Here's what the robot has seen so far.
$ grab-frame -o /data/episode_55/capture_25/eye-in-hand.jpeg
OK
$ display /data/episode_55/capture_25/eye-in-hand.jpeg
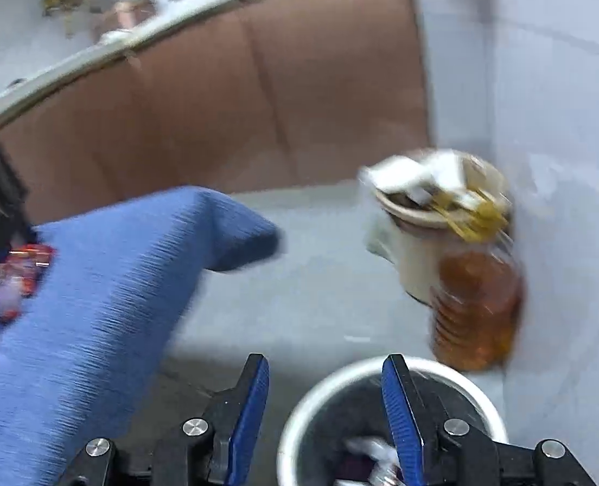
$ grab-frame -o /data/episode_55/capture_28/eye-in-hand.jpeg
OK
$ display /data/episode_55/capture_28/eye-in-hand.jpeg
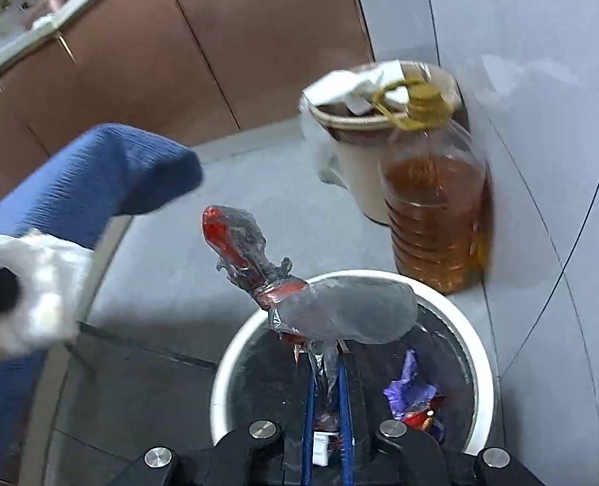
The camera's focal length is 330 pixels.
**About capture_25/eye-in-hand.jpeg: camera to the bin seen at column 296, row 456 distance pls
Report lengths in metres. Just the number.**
0.320

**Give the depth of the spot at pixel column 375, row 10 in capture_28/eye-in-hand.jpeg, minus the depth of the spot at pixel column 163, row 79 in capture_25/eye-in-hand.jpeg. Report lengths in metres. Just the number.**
-0.413

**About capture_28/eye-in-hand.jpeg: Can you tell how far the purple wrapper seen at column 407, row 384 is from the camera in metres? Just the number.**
0.342

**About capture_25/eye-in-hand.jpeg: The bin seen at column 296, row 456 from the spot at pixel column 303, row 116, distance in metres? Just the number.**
0.887

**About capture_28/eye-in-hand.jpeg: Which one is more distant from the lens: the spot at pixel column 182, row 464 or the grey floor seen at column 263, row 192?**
grey floor seen at column 263, row 192

